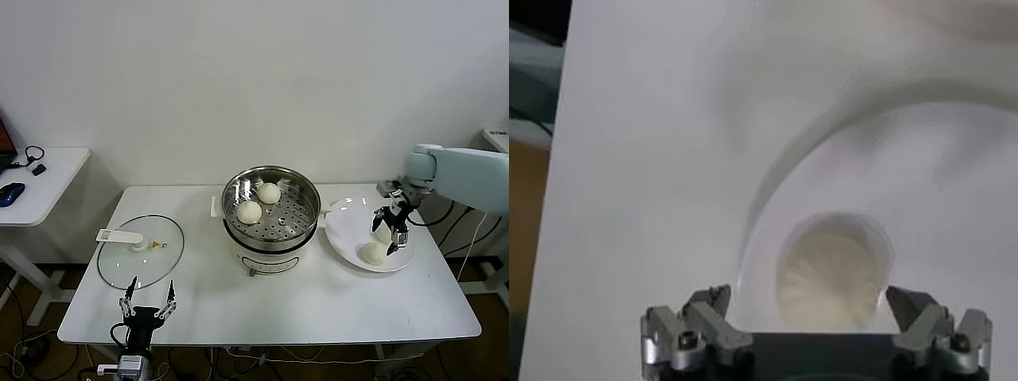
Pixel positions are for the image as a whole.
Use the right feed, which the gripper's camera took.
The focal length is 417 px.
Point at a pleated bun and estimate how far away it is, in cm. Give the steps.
Pixel: (834, 275)
Edge pixels: (778, 278), (878, 285)
Span in the image = √((878 − 778)² + (285 − 278)²) = 100 px
Physical span ≈ 7.4 cm
Depth = focal length × physical span / span in the image = 417 × 7.4 / 100 = 30.9 cm
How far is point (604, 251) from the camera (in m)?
0.34
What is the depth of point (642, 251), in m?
0.34
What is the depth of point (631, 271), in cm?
34.4
